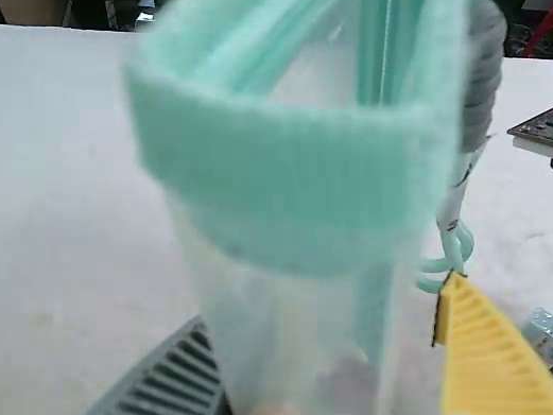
Question: Of point [36, 267] and point [463, 320], which has the smaller depth?
Answer: Point [463, 320] is closest.

Question: Of point [137, 335] and point [130, 246], which has the smaller depth?
Answer: Point [137, 335] is closest.

Question: depth of point [514, 312]
No need to be exact.
Answer: Maybe 27 cm.

Question: Measure the straight-line distance from point [36, 267] to point [514, 312]. No need to be exact.
Answer: About 27 cm, straight-line.

Question: Estimate the camera's range to point [22, 323]. No need to be exact.
Answer: About 24 cm.

Question: Estimate the real-world distance between point [463, 320] and point [137, 335]. No need to be exact.
Answer: Roughly 18 cm in a straight line.

Question: Find the depth of point [147, 295]. No need to be exact.
Answer: Depth: 26 cm.

Question: So how far is point [147, 295] from point [22, 323]? No need to be exact.
Answer: My estimate is 6 cm.

